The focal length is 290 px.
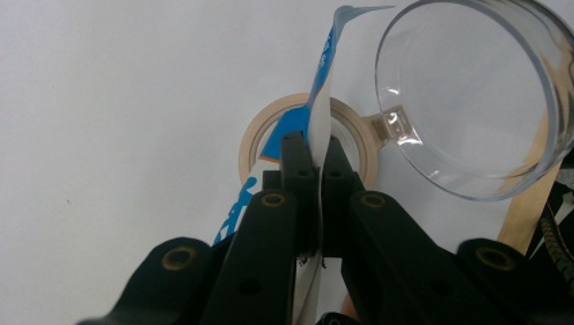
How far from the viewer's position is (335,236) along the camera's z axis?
0.09 m

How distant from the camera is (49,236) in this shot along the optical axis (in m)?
0.26

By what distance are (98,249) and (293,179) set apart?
0.837 ft

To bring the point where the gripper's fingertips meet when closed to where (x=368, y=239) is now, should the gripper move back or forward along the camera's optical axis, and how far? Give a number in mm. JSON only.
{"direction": "back", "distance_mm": 46}

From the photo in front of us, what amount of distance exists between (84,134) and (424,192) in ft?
1.01

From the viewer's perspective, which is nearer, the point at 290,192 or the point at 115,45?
the point at 290,192

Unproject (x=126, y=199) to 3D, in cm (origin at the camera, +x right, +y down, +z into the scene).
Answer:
(-14.3, 3.3, 26.2)

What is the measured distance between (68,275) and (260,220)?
28.4cm

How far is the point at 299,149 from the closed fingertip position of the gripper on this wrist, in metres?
0.01

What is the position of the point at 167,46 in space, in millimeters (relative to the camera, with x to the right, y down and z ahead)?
(-107, -103, 260)

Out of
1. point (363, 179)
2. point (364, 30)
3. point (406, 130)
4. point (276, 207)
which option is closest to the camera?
point (276, 207)

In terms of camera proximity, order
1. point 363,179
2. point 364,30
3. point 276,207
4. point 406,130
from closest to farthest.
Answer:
1. point 276,207
2. point 406,130
3. point 363,179
4. point 364,30

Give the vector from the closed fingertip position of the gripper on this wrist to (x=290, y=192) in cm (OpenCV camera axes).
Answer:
(-0.9, 0.7, -2.9)

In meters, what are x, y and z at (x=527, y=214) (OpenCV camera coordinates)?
(0.217, 0.047, 0.263)

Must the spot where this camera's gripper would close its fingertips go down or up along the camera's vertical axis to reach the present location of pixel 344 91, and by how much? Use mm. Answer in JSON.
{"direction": "up", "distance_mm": 65}

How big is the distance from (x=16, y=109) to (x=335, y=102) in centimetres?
28.8

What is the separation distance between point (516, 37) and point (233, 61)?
22.0 centimetres

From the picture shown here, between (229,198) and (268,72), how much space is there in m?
0.12

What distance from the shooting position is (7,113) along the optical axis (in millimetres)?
263

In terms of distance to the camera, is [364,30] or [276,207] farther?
[364,30]

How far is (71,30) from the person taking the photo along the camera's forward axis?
26.2 centimetres

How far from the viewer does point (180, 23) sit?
10.24 inches

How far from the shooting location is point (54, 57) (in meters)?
0.26

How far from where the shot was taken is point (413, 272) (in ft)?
0.18

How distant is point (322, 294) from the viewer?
10.18 inches

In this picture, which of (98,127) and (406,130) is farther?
(98,127)

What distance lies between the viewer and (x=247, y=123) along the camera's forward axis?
0.26 meters
